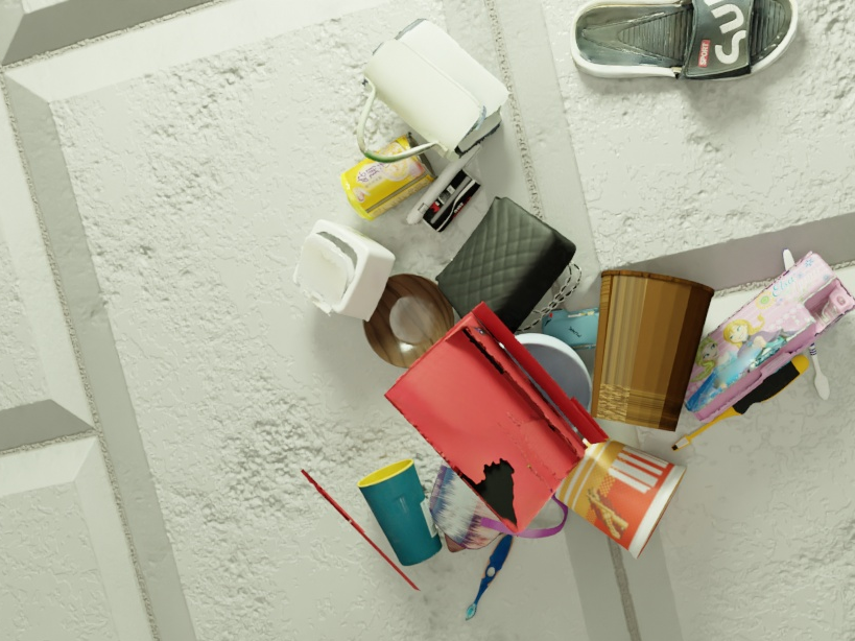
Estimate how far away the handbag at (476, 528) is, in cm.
123.9
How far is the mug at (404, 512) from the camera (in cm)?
123.1
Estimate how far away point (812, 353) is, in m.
1.136
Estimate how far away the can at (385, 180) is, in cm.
117.6
